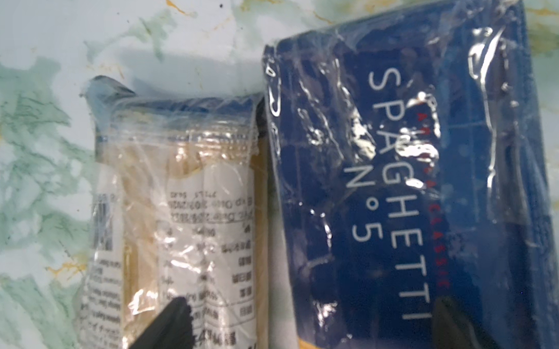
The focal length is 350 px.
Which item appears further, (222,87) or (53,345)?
(53,345)

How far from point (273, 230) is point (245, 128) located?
48 millimetres

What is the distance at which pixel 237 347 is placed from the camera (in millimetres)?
132

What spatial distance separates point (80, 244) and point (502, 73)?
0.651ft

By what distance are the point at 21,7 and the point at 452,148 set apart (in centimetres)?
21.2

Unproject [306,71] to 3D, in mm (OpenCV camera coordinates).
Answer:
(8, -28, 96)

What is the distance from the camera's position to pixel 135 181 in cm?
12.9

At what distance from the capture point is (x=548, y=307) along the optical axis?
3.55 inches

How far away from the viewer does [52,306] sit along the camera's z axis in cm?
20.6

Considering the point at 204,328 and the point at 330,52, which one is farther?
the point at 204,328

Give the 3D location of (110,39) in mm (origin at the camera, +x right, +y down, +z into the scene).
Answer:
(-78, -60, 161)

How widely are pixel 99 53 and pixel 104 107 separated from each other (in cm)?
4.8

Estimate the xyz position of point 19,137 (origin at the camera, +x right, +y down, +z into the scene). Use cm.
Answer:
(-13.6, -2.0, 19.4)

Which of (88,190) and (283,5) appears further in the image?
(88,190)

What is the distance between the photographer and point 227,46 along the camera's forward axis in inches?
5.50

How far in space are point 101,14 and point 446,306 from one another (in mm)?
176

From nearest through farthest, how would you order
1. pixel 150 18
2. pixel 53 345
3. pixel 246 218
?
pixel 246 218 < pixel 150 18 < pixel 53 345

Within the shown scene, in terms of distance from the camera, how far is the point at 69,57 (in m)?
0.172

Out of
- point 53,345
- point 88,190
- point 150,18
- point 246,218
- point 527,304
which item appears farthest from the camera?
point 53,345

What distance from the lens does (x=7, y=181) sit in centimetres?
20.3

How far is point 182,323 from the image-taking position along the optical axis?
98mm

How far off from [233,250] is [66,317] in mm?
130

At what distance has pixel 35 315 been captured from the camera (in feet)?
0.696
